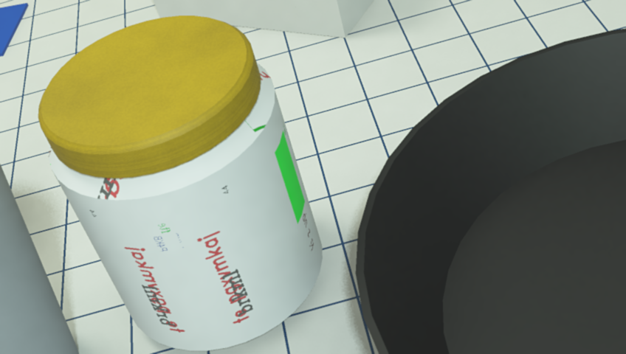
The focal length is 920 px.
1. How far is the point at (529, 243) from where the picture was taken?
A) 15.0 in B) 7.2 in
A)
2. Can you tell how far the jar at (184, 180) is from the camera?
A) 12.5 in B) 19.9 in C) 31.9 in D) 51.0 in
A)
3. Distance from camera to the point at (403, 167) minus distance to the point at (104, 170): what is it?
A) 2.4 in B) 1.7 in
A)
